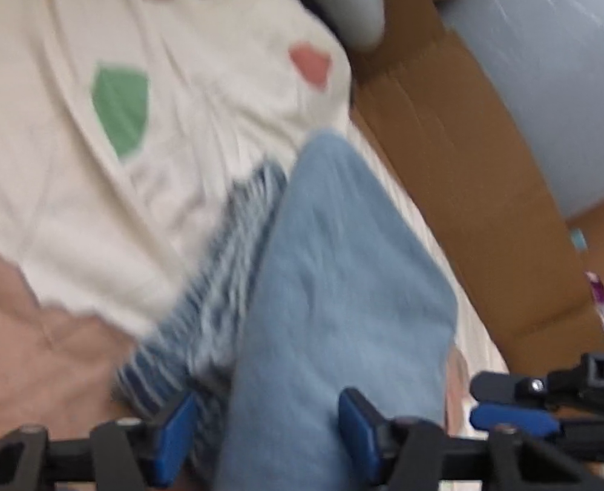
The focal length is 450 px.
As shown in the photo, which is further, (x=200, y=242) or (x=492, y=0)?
(x=492, y=0)

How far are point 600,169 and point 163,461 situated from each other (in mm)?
800

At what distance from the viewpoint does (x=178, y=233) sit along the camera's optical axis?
10.78 inches

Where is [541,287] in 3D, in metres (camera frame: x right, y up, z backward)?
(0.410, -0.062, -0.678)

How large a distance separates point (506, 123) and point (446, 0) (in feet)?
0.777

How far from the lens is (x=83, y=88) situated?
25.2 centimetres

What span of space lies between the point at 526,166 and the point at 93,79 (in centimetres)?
64.6

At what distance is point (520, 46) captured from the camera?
0.631 metres

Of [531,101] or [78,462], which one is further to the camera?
[531,101]

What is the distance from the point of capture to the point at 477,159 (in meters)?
0.698

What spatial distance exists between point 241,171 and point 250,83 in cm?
11.7

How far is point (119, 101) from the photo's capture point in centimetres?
27.2

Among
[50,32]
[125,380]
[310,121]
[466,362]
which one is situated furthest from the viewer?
[466,362]

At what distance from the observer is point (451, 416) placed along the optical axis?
1.528ft

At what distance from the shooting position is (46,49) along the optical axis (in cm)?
24.0

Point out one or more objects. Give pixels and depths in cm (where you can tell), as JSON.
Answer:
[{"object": "grey plastic-wrapped panel", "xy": [603, 31], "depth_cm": 55.5}, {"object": "jeans", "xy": [331, 305]}]

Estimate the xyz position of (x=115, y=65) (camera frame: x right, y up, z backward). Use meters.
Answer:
(-0.131, 0.135, -0.284)

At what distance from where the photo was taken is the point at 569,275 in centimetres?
65.2
